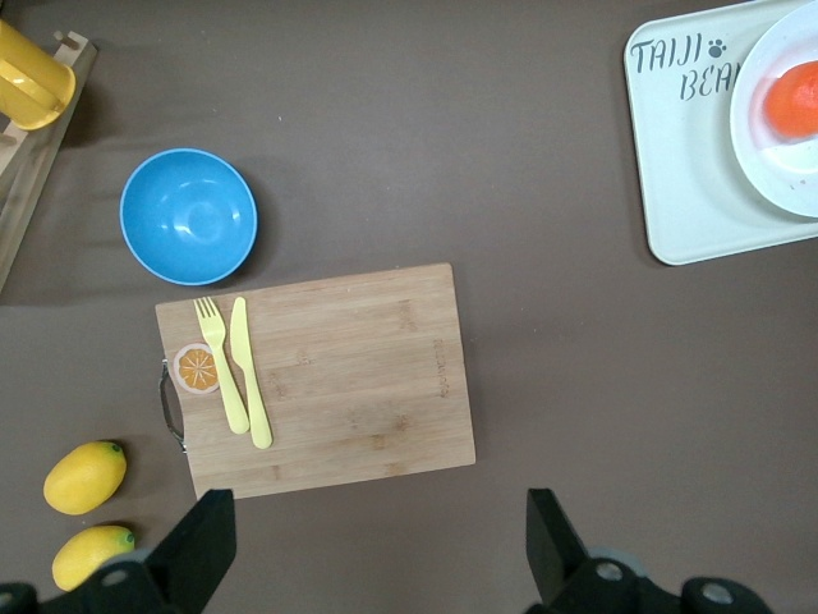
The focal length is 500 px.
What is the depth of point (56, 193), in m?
0.53
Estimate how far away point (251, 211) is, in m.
0.51
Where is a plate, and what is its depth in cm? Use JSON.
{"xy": [780, 166], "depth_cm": 56.4}
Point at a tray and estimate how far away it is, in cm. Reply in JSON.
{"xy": [706, 211], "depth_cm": 56.7}
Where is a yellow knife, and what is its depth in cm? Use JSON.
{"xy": [239, 331], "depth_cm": 54.8}
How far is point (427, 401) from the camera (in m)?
0.57
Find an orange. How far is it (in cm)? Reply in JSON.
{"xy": [194, 365], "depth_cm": 55.0}
